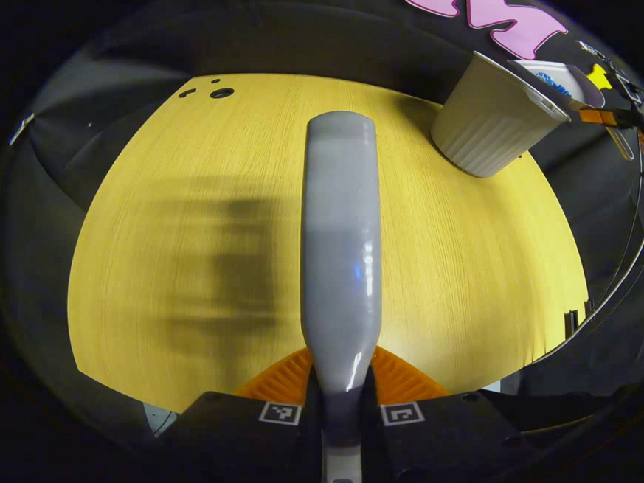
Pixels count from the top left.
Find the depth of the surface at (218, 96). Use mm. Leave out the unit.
349
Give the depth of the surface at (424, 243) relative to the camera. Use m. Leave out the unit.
0.283
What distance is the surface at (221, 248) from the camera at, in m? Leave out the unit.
0.240
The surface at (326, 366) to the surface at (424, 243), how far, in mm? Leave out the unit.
239
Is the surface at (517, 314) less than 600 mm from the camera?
yes
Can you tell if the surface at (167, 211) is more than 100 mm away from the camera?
yes
